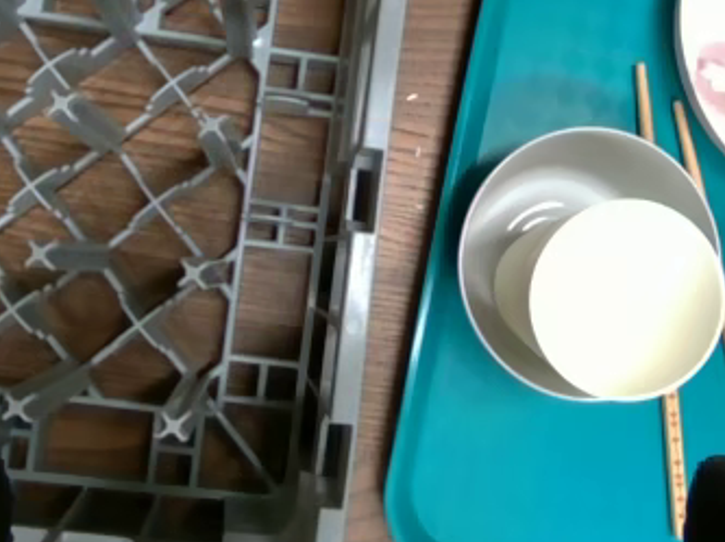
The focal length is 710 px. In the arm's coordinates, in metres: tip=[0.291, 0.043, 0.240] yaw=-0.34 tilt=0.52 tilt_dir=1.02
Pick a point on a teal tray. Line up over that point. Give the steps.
Teal tray: pixel (525, 479)
Where the gripper would land: (285, 333)
Offset right in the image ≈ 0.119 m
Offset up in the image ≈ -0.072 m
Image right, in the arm's axes = (cos(yaw), sin(yaw)) = (cos(-0.34), sin(-0.34)) = (0.943, -0.333)
Image up, in the arm's axes = (-sin(yaw), cos(yaw)) = (0.333, 0.943)
Move = offset right · image right + offset up · image up = 0.119 · (0.943, -0.333) + (-0.072) · (0.333, 0.943) = (0.088, -0.108) m
Goal = tip + move = (0.291, 0.043) + (0.088, -0.108) = (0.379, -0.065) m
Distance to move = √(0.088² + (-0.108)²) = 0.139 m
Lined up before moving (within 0.02 m)? 0.139 ≥ 0.02, so no
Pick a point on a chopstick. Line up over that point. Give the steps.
Chopstick: pixel (680, 112)
Where the gripper would land: (285, 333)
Offset right in the image ≈ 0.199 m
Offset up in the image ≈ 0.112 m
Image right, in the arm's axes = (cos(yaw), sin(yaw)) = (cos(-0.34), sin(-0.34)) = (0.943, -0.333)
Image up, in the arm's axes = (-sin(yaw), cos(yaw)) = (0.333, 0.943)
Move = offset right · image right + offset up · image up = 0.199 · (0.943, -0.333) + 0.112 · (0.333, 0.943) = (0.225, 0.039) m
Goal = tip + move = (0.291, 0.043) + (0.225, 0.039) = (0.516, 0.082) m
Distance to move = √(0.225² + 0.039²) = 0.228 m
Lined up before moving (within 0.02 m)? 0.228 ≥ 0.02, so no
